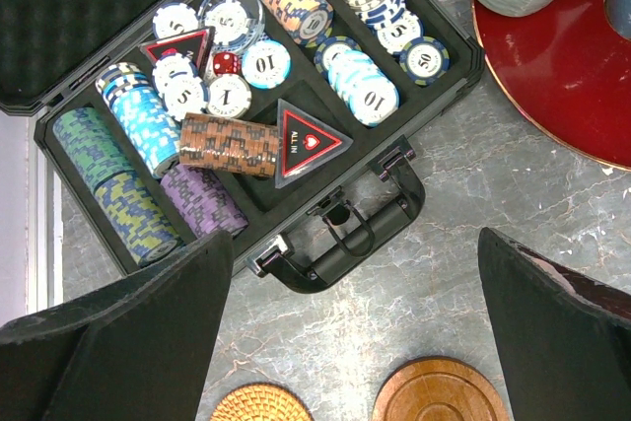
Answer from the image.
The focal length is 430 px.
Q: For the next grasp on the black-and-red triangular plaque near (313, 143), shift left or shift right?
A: Aligning the TCP with the black-and-red triangular plaque near (313, 143) requires a shift to the left.
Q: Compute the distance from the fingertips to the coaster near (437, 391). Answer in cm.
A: From the end effector fingertips to the coaster near (437, 391) it is 25 cm.
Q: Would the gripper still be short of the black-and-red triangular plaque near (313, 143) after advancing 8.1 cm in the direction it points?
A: Yes.
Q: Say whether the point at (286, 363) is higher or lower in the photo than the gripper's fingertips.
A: The point at (286, 363) is lower in the photo.
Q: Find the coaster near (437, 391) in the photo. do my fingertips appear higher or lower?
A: In the photo, the fingertips appear higher than the coaster near (437, 391).
